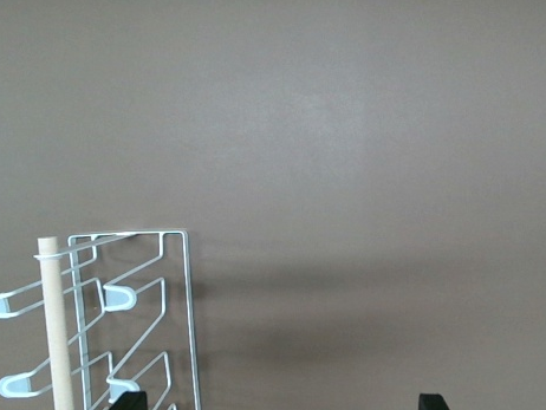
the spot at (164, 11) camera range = 511 millimetres
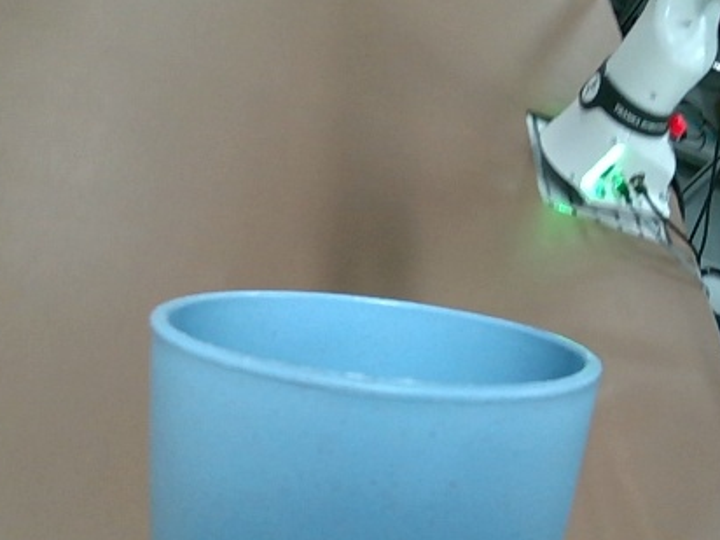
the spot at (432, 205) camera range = 840 millimetres
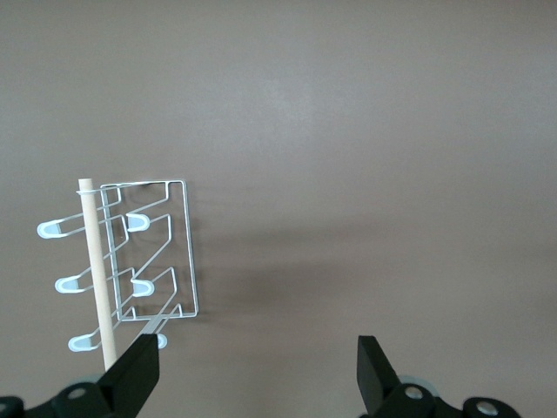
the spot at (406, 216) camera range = 541 millimetres
